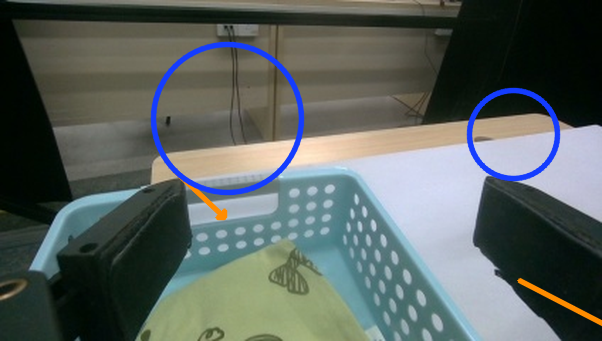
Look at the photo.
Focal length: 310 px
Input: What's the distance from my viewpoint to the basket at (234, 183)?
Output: approx. 9 inches
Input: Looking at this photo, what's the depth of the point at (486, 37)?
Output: approx. 50 inches
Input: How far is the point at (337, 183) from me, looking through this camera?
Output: approx. 10 inches
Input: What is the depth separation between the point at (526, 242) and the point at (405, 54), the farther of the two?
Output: approx. 61 inches
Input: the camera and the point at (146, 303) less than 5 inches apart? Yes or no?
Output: yes
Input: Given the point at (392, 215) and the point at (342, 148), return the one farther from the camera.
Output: the point at (342, 148)
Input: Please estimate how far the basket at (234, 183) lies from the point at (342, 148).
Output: approx. 11 inches
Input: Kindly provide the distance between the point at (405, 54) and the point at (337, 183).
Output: approx. 63 inches
